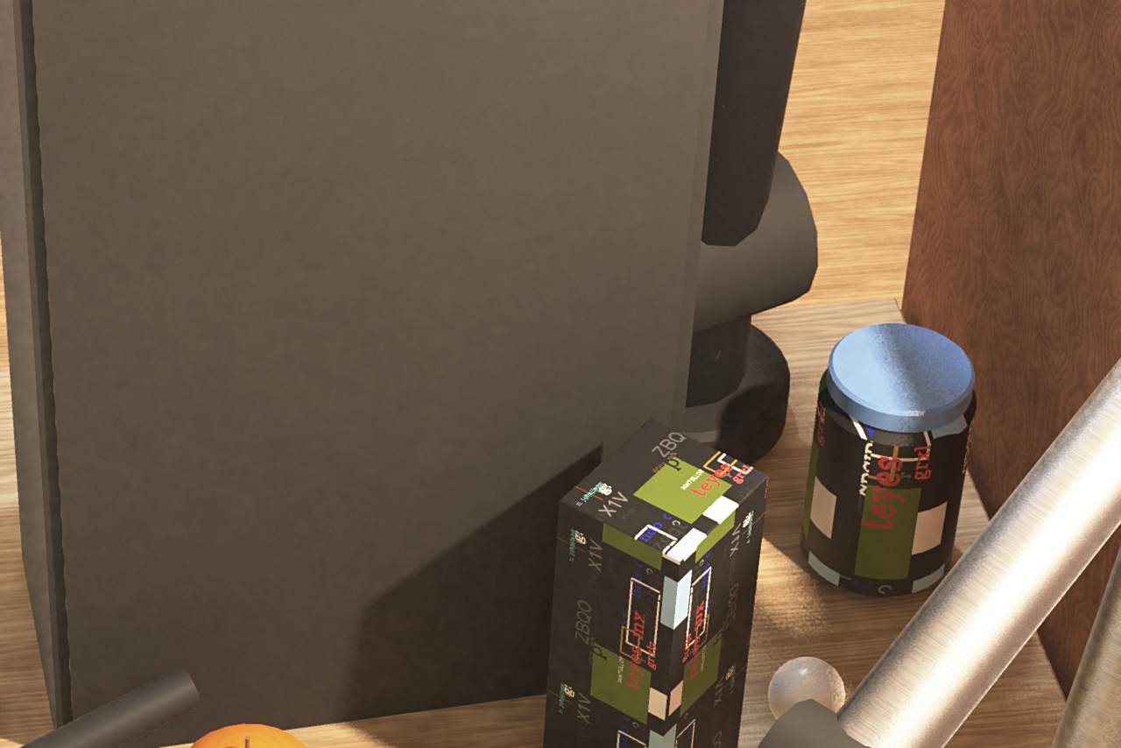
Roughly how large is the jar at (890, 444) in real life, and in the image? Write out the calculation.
Real size ≈ 14.9 cm
Edge pixels: (872, 596), (906, 324)
Size in pixels = √((906 - 872)² + (596 - 324)²) = 274 px
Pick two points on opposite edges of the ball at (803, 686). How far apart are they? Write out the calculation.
Real size ≈ 3.8 cm
Edge pixels: (769, 690), (842, 682)
Size in pixels = √((842 - 769)² + (690 - 682)²) = 73 px
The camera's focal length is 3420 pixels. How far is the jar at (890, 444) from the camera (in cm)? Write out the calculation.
Depth = focal length · real size / size in pixels = 3420 · 14.9 / 274 = 186.0 cm
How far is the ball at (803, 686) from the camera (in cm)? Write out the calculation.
Depth = focal length · real size / size in pixels = 3420 · 3.8 / 73 = 178.0 cm
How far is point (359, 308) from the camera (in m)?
1.59
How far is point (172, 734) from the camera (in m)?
1.74
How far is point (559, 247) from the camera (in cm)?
160.0
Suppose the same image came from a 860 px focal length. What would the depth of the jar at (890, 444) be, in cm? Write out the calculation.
Depth = focal length · real size / size in pixels = 860 · 14.9 / 274 = 46.8 cm
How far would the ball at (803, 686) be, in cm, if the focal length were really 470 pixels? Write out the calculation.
Depth = focal length · real size / size in pixels = 470 · 3.8 / 73 = 24.5 cm
